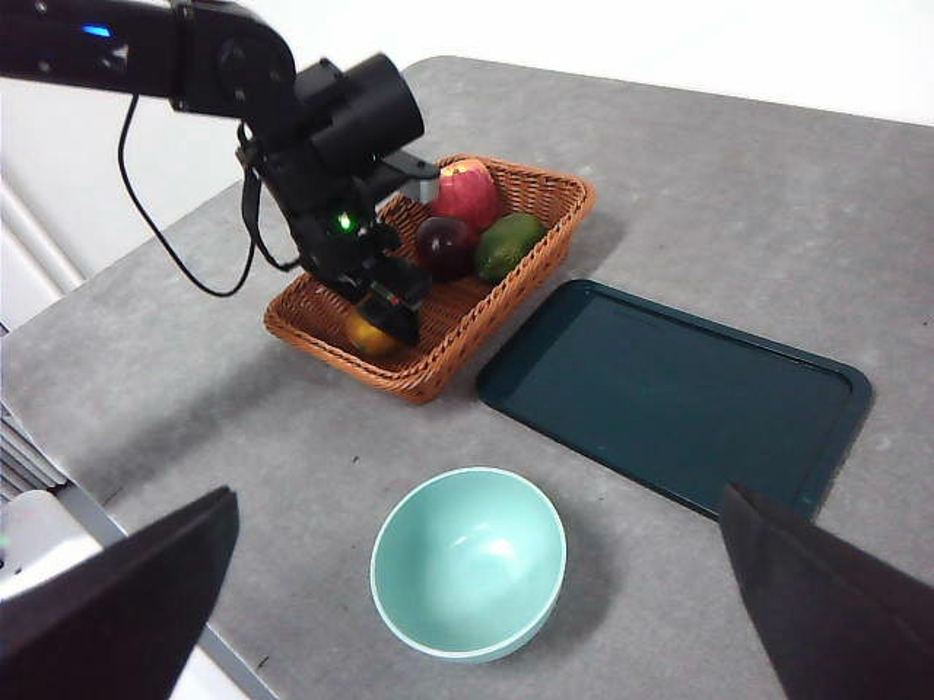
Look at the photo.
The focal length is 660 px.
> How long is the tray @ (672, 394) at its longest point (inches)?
10.6
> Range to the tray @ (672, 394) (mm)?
507
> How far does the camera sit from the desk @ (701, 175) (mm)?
697
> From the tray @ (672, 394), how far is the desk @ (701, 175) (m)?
0.302
